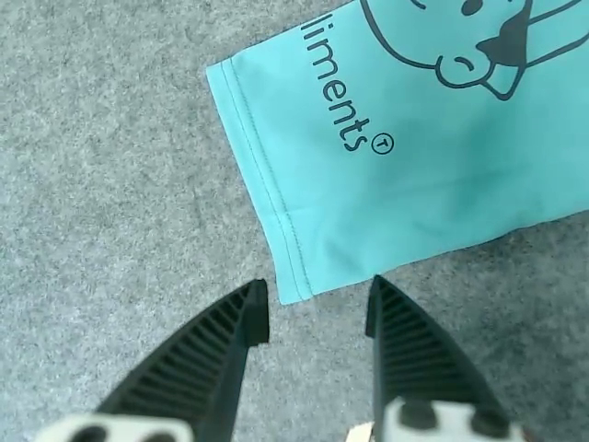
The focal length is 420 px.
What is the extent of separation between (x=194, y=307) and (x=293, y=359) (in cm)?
6.5

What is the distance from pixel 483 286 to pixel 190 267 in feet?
0.536

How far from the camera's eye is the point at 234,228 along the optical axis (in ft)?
0.789

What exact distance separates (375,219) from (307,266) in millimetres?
44

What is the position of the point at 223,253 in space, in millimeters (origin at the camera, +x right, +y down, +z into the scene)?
(-37, 21, 243)

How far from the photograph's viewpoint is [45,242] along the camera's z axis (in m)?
0.255

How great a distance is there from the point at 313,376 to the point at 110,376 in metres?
0.126

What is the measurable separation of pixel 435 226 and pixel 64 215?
213 millimetres

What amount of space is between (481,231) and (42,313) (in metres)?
0.262

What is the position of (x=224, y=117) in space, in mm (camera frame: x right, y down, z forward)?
(-34, -55, 230)

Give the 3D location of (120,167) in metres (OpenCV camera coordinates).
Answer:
(-0.097, -0.029, 0.245)

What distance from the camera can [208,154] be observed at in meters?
0.237

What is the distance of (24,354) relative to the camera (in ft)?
0.870

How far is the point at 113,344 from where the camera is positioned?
10.15 inches

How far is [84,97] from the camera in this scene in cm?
24.4

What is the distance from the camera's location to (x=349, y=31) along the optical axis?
21.6cm

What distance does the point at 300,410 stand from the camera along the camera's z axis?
23.8 centimetres

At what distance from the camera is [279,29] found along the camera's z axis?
22.4cm
